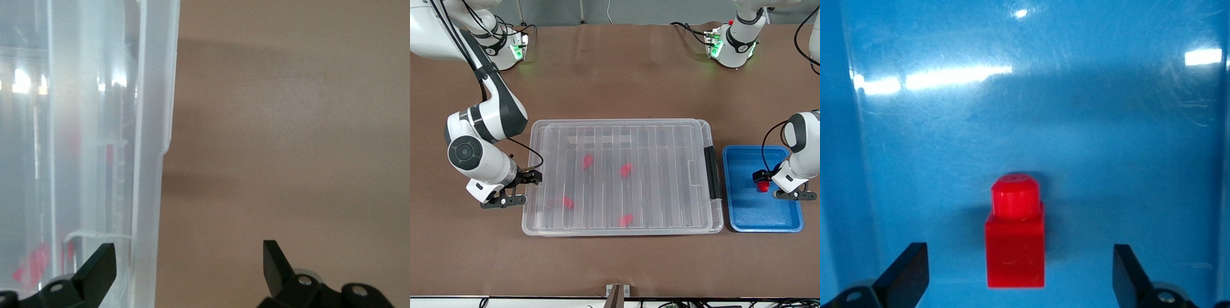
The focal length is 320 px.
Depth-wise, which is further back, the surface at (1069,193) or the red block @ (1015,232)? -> surface at (1069,193)
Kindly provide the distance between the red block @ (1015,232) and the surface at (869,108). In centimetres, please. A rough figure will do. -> 11
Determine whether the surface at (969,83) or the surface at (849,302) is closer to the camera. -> surface at (849,302)
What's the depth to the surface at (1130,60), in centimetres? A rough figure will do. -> 17
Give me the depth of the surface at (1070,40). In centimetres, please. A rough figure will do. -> 17
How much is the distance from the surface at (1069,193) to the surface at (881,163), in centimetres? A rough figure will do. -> 12
